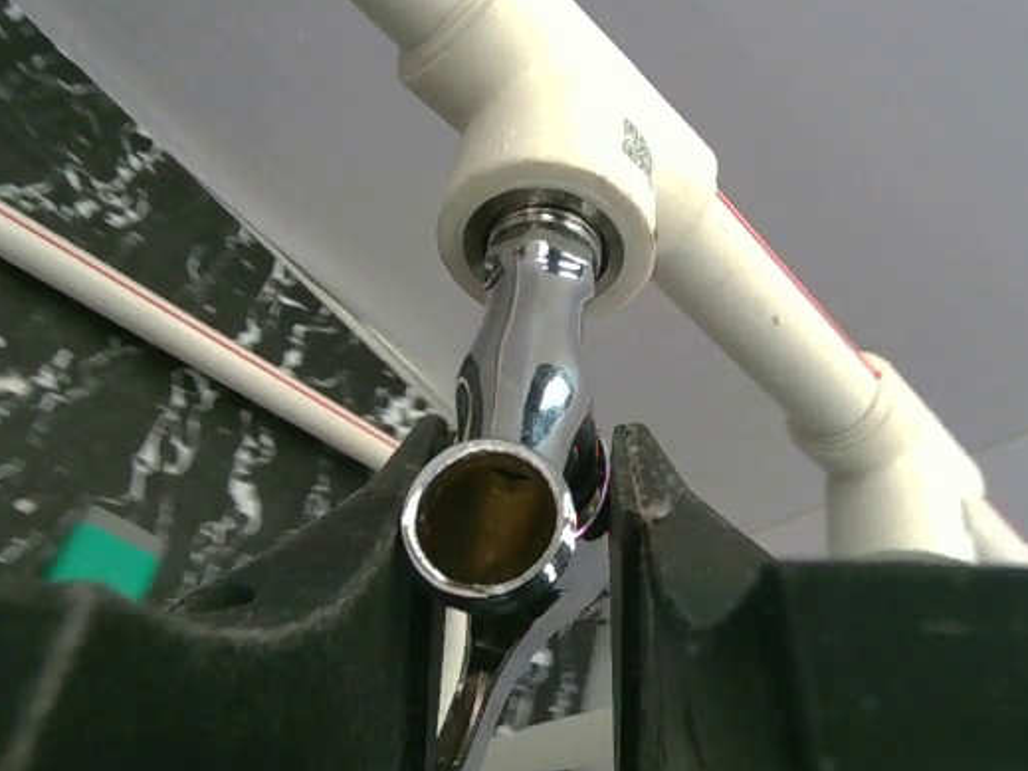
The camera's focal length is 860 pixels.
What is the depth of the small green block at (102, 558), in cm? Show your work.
Real size ≈ 4.7 cm
Edge pixels: (63, 539), (152, 583)
Apparent size = √((152 − 63)² + (583 − 539)²) = 99 px
Distance from the camera = focal length × real size ÷ apparent size = 860 × 4.7 ÷ 99 = 40.8 cm
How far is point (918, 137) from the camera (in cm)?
53.3
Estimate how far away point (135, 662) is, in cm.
4.1
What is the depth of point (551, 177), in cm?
14.3
